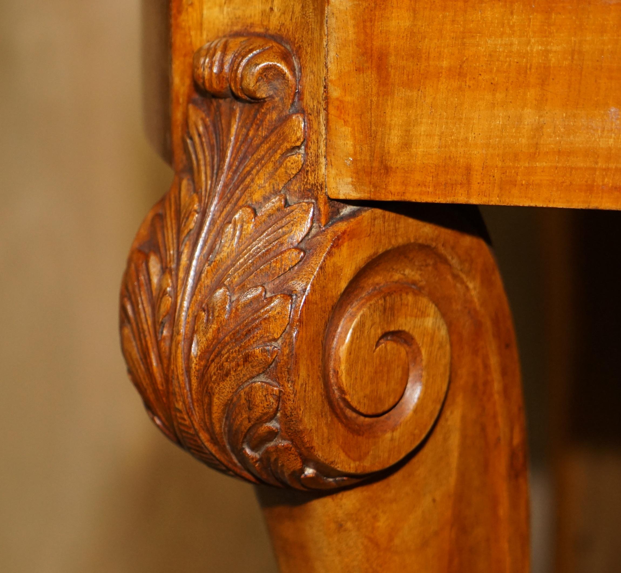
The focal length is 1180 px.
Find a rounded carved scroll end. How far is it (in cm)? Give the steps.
Location: (385, 360)
Endpoints: (382, 254), (391, 463)
Apparent size = sqrt((391 - 382)^2 + (463 - 254)^2) = 209 px
Real size: about 5.8 cm
Depth = focal length * real size / apparent size = 1180 * 5.8 / 209 = 32.7 cm
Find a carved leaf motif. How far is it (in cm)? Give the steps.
Location: (220, 288)
Endpoints: (208, 462), (242, 61)
Apparent size = sqrt((242 - 208)^2 + (462 - 61)^2) = 402 px
Real size: about 10.9 cm
Depth = focal length * real size / apparent size = 1180 * 10.9 / 402 = 32.0 cm
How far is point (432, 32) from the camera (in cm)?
28.7
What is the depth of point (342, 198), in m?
0.310
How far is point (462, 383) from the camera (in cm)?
36.4
